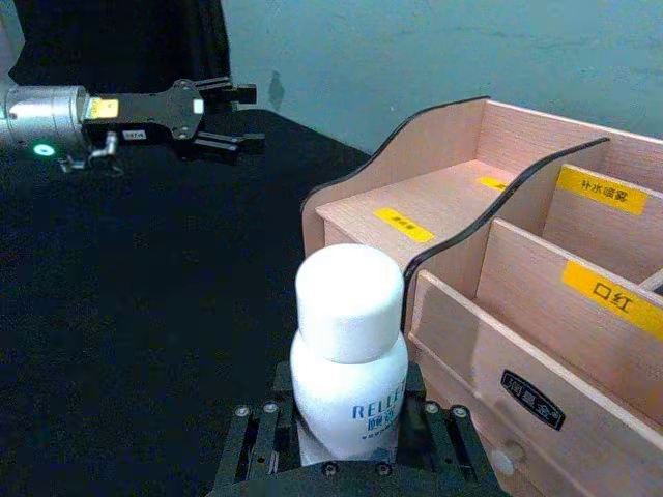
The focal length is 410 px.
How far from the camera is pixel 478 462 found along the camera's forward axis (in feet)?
0.378

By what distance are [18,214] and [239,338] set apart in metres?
0.373

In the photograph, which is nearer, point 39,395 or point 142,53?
point 39,395

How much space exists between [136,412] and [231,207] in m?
0.282

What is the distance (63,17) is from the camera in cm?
74.7

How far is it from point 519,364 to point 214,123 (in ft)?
2.435

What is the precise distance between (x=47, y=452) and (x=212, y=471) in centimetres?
10.2

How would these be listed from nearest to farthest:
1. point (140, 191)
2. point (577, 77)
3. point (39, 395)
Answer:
point (39, 395) → point (577, 77) → point (140, 191)

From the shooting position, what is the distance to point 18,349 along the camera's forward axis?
0.307 m

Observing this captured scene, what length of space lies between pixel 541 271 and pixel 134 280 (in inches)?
13.17

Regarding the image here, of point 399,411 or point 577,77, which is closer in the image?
point 399,411

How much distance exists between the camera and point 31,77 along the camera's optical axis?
29.69 inches

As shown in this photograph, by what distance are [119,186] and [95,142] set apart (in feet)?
0.719

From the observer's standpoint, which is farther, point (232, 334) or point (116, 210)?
point (116, 210)

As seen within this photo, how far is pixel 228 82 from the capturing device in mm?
399

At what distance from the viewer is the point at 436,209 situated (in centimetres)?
29.7

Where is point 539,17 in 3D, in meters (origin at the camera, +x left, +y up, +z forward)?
(-0.189, 0.209, 0.363)

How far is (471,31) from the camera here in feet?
1.387

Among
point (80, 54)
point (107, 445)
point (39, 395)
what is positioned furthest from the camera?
point (80, 54)

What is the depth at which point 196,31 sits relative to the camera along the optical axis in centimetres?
87.2

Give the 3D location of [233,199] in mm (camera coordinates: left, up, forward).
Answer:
(120, 62, 513)

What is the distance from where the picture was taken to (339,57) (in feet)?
2.019

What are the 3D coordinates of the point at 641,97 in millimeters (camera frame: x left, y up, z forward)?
(-249, 120, 322)
